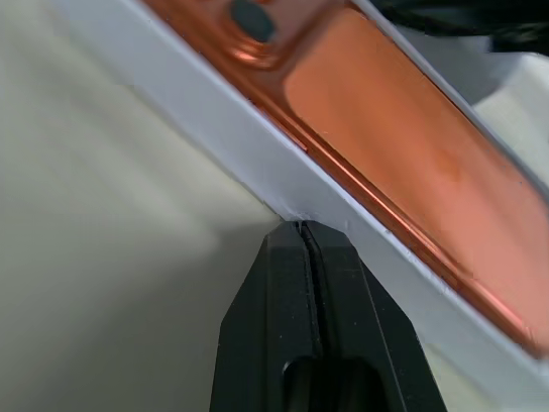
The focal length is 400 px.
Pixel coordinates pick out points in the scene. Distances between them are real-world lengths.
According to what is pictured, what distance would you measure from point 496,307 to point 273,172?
2.47 inches

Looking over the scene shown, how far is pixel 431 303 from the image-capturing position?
0.313 feet

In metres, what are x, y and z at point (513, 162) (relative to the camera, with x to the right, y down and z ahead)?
(0.088, -0.016, 0.147)

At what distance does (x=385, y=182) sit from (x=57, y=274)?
0.072 meters

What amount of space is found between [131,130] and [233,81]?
1.07 inches

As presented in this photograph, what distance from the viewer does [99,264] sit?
78 mm

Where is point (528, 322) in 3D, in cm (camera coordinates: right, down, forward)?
(6.4, 3.0, 10.1)

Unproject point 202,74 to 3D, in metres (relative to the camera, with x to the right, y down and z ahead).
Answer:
(-0.015, -0.028, 0.082)

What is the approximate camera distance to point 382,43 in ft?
0.415

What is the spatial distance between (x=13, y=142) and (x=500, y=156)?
0.148 metres

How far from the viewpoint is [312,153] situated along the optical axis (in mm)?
87

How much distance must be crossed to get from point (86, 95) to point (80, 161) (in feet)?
0.054

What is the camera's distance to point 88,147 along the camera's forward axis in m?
0.085

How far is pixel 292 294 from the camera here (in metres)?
0.065

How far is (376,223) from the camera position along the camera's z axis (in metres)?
0.089

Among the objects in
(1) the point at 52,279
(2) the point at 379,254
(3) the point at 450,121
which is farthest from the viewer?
(3) the point at 450,121

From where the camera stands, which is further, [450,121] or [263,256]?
[450,121]

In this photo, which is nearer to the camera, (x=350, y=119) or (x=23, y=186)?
(x=23, y=186)

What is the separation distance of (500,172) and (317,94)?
8.1cm

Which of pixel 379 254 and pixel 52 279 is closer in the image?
pixel 52 279

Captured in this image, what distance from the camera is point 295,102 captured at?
88mm

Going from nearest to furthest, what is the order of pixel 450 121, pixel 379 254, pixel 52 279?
pixel 52 279
pixel 379 254
pixel 450 121

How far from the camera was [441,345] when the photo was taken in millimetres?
105
